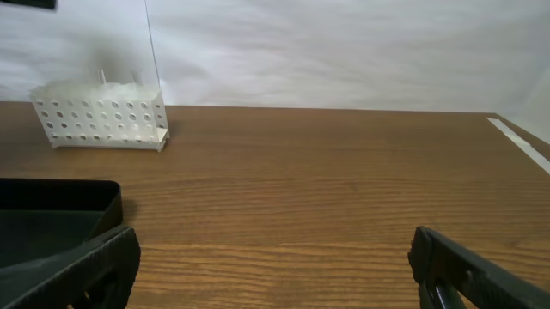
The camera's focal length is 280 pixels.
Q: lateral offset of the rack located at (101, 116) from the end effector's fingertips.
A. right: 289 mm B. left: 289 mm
B
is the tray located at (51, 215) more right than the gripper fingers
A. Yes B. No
B
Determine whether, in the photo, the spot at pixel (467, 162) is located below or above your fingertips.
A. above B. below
A
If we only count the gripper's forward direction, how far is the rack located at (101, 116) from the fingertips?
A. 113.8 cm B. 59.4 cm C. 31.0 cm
C
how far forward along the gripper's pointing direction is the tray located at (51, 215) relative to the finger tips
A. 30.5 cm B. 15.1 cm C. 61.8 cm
B
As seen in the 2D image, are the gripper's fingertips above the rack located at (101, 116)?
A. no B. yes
A
